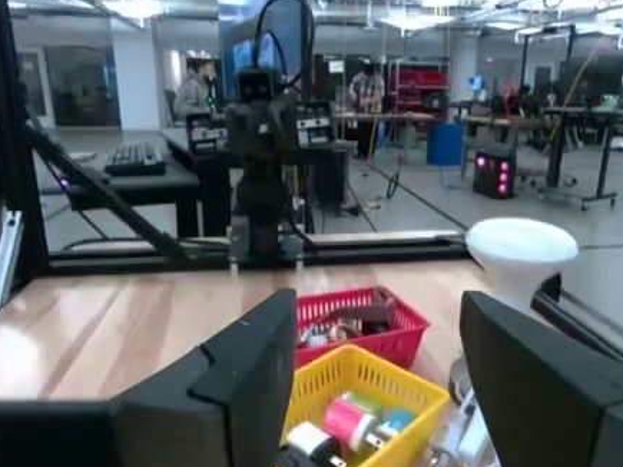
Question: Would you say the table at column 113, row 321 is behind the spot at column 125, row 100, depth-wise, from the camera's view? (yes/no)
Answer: no

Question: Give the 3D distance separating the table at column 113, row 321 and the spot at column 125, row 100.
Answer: approx. 4185 mm

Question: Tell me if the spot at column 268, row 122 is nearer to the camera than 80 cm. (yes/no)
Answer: yes

